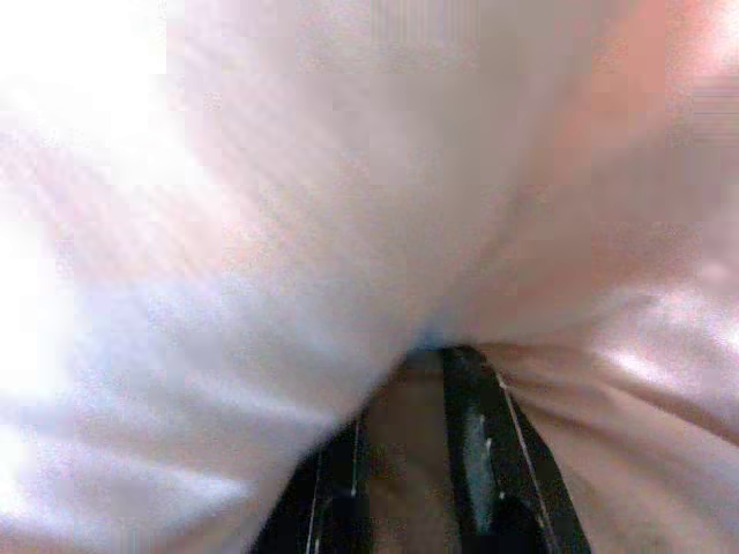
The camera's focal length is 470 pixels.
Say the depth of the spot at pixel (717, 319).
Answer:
Roughly 87 millimetres.
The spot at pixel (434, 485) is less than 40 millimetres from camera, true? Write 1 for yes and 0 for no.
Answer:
0
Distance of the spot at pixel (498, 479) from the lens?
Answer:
Roughly 66 millimetres.
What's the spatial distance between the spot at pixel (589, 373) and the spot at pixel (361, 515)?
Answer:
Roughly 54 millimetres.
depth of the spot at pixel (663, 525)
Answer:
Roughly 86 millimetres.
